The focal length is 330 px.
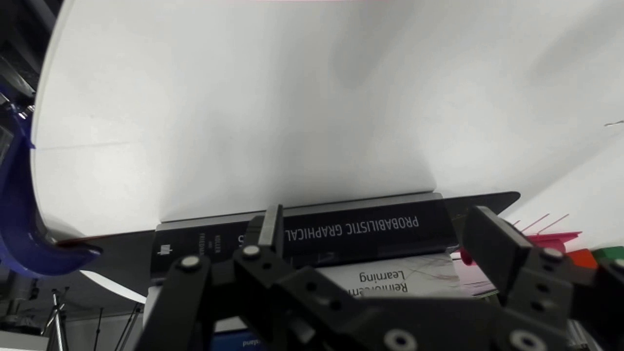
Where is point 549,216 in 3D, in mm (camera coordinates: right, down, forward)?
(288, 49, 397)

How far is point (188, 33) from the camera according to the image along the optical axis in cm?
13.1

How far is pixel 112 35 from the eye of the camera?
0.128 metres

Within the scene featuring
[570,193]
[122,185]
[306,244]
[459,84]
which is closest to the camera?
[459,84]

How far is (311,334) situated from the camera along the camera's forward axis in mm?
86

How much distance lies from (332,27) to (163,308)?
0.387 feet

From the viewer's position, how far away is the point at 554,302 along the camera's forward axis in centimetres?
8.2

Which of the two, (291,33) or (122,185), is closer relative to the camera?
(291,33)

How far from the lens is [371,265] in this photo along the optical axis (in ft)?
0.863

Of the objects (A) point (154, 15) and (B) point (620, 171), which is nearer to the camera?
(A) point (154, 15)

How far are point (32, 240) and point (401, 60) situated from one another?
282mm

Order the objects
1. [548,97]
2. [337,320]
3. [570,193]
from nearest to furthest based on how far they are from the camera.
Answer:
1. [337,320]
2. [548,97]
3. [570,193]

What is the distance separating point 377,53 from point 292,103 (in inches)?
1.89

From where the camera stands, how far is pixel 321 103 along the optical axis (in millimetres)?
176

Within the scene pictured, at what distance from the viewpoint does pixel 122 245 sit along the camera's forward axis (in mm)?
297

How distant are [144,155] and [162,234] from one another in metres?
0.092

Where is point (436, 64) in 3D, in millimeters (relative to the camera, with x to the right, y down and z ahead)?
(63, -54, 163)

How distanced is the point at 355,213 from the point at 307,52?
0.159m

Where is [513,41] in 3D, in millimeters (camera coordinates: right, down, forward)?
(97, -63, 156)

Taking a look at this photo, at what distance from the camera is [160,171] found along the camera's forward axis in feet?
0.691

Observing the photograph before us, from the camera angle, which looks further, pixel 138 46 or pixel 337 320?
pixel 138 46

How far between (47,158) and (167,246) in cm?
10.3

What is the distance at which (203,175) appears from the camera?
220 mm
